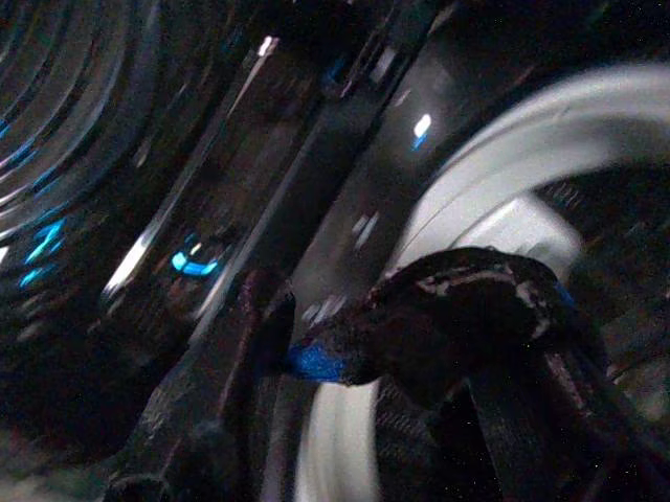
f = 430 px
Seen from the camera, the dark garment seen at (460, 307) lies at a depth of 63 mm.
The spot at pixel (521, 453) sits 66 mm from the camera.
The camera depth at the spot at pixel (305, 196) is 334 mm.
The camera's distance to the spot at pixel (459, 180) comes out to 367 mm.
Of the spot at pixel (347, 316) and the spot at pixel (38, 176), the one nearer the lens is the spot at pixel (347, 316).
